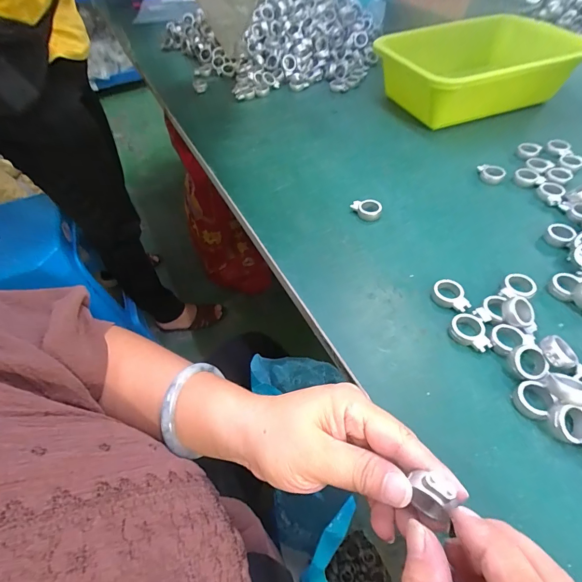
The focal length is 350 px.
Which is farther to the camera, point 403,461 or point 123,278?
point 123,278

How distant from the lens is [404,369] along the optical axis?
0.28 metres

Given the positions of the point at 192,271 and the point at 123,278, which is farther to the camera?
the point at 192,271

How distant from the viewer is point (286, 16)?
66.9 centimetres

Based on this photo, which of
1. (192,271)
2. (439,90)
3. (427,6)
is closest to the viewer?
(439,90)

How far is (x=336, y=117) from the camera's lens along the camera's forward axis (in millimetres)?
540

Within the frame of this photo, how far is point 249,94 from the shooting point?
0.60 metres

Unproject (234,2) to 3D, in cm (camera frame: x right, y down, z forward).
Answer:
(-7.3, -37.3, 45.2)

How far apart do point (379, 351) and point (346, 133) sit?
1.182 feet

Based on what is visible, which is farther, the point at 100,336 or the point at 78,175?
the point at 78,175

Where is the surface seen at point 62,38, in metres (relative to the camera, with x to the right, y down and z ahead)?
(-0.383, -0.422, 0.585)

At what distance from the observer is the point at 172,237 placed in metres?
1.27

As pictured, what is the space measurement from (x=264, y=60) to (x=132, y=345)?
0.59 m

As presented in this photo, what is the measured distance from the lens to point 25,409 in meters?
0.18

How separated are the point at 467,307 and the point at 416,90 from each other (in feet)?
1.08

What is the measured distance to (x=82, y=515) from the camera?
0.16 meters

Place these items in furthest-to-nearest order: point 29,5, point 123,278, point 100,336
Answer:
1. point 123,278
2. point 29,5
3. point 100,336

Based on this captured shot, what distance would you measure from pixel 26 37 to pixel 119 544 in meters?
0.71

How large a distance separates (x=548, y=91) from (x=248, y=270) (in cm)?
89.9

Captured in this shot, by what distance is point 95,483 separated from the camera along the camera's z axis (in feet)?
0.56

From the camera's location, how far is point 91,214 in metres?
0.84

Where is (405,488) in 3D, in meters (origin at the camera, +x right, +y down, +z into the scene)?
(0.059, 0.101, 0.180)

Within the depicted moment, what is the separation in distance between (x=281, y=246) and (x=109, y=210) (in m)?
0.64
